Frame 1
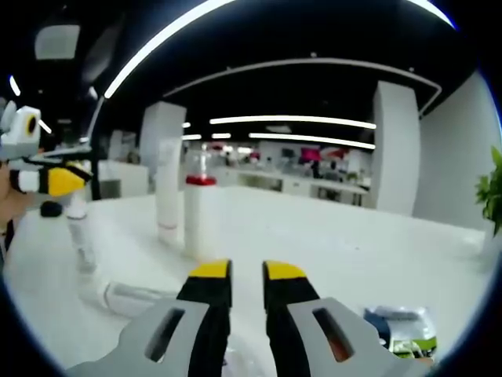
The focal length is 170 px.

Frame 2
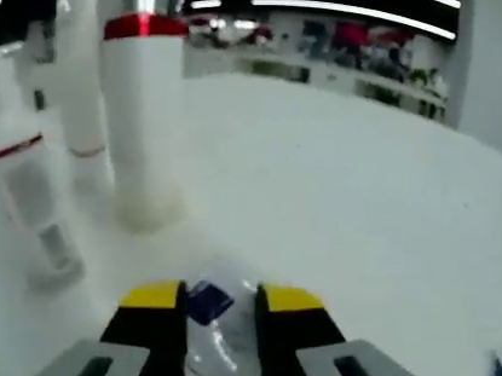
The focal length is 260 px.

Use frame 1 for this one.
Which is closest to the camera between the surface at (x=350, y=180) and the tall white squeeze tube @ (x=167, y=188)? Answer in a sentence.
It's the tall white squeeze tube @ (x=167, y=188).
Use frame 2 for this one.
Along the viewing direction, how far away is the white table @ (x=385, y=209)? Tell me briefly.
Roughly 23.2cm.
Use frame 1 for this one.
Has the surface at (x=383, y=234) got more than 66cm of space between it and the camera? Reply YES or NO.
NO
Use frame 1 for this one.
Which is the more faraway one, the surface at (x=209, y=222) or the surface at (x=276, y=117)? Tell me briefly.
Probably the surface at (x=276, y=117).
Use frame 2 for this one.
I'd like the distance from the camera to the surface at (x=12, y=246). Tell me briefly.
Roughly 12.5cm from the viewpoint.
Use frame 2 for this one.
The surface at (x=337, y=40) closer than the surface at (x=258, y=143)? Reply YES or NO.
NO
